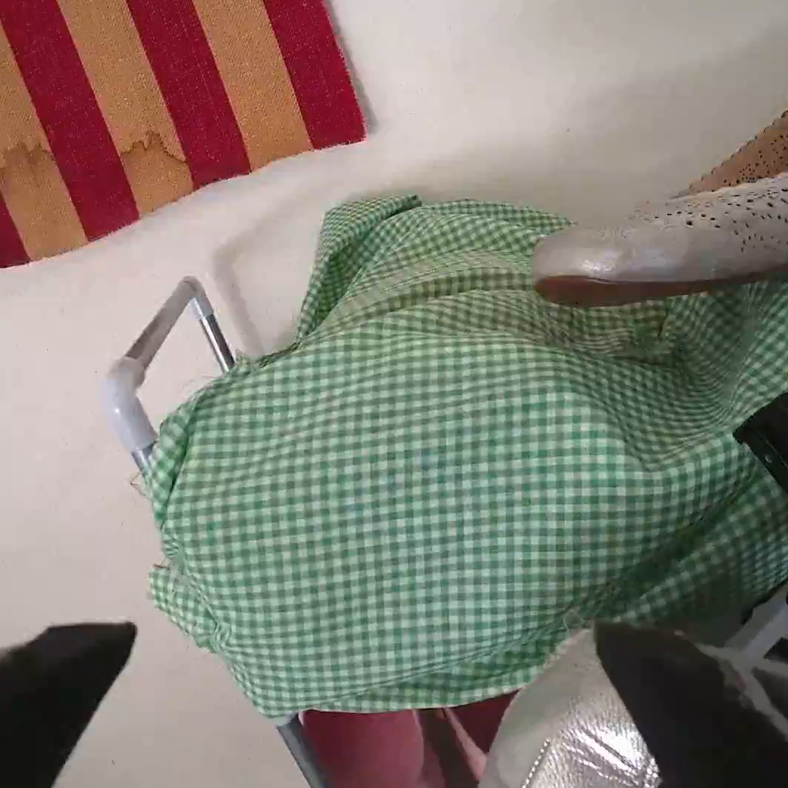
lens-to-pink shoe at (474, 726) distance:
47.8 cm
